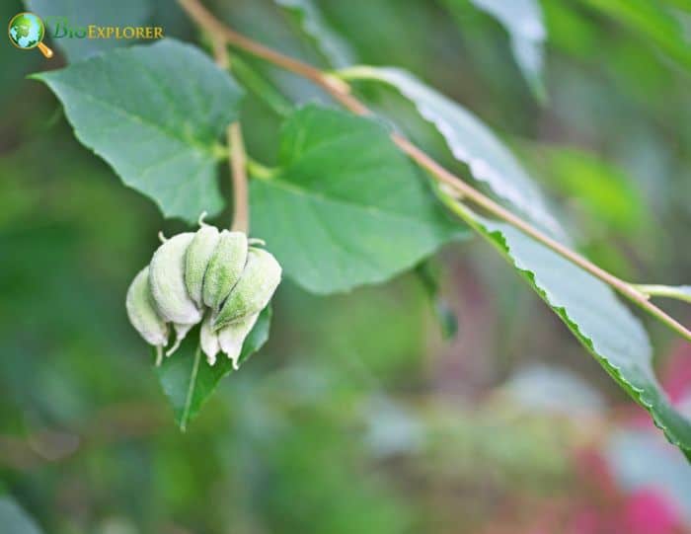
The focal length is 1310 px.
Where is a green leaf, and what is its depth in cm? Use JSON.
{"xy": [468, 143], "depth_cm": 42.3}
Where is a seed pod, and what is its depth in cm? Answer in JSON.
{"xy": [145, 312], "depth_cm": 35.6}
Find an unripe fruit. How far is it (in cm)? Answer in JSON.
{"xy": [203, 291], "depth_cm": 34.9}
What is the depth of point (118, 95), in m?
0.39
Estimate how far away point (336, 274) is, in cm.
40.2
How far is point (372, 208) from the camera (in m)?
0.41
